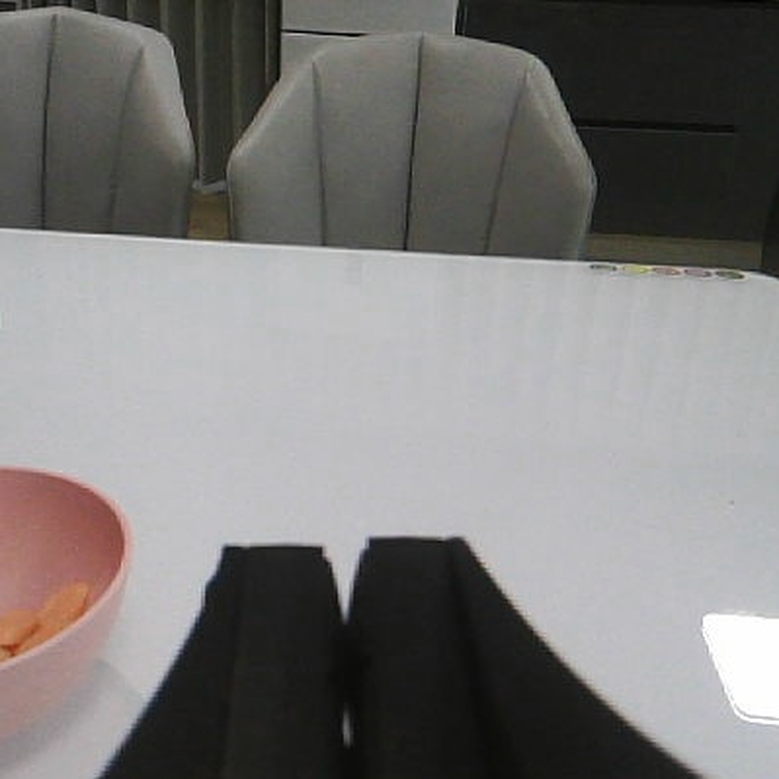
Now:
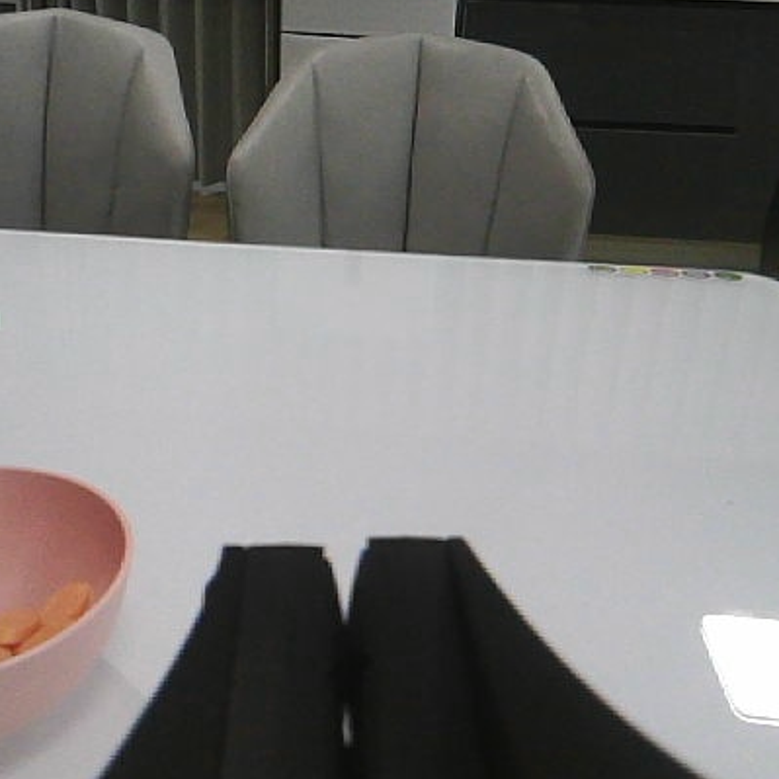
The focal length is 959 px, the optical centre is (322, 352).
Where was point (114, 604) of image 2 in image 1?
[113, 604]
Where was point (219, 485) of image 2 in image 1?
[219, 484]
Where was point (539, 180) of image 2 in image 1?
[540, 179]
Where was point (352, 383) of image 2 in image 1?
[352, 382]
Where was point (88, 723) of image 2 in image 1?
[87, 724]
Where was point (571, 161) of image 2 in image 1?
[572, 159]
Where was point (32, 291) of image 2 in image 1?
[31, 290]
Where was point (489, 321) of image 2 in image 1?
[489, 320]
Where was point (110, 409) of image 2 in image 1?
[109, 408]
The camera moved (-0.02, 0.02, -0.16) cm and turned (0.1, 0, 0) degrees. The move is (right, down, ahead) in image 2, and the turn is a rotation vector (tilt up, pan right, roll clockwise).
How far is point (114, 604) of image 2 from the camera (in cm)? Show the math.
Same point in image 1: (113, 604)
Lens distortion: small
Without the rotation = (113, 604) rotated by (-0.1, 0, 0) degrees = (113, 606)
Parallax in y = 606 - 604 = 2 px, too small to triangulate
Depth ~ 32.8 cm
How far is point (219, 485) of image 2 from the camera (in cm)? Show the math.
Same point in image 1: (219, 484)
Lens distortion: small
Without the rotation = (219, 484) rotated by (-0.1, 0, 0) degrees = (219, 486)
Parallax in y = 486 - 485 = 1 px, too small to triangulate
Depth ~ 50.6 cm
